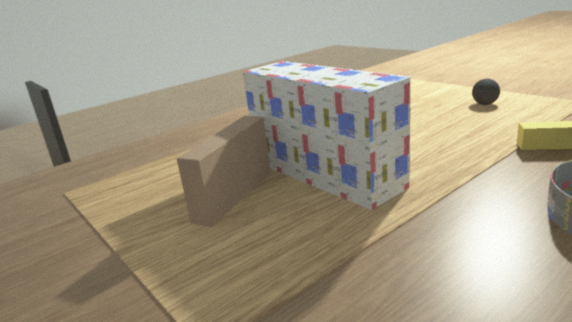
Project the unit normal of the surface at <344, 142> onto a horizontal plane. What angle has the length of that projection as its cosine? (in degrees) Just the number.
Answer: 0
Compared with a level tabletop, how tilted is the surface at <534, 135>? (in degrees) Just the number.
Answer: 90
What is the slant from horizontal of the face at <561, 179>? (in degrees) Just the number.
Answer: 88
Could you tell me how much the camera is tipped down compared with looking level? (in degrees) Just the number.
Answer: 23
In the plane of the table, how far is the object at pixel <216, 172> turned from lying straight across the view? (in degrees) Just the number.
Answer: 65
